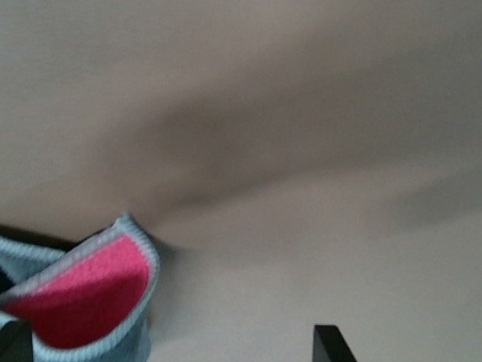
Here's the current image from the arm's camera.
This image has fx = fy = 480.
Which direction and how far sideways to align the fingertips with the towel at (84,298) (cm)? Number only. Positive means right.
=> -4.4
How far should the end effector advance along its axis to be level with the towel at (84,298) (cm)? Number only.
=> 4.8
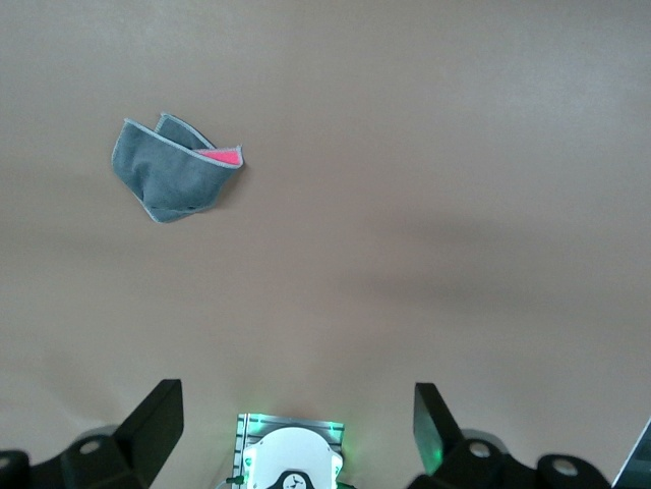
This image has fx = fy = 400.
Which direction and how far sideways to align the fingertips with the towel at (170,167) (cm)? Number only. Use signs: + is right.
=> -19.8
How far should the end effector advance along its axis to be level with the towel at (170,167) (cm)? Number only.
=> 38.3
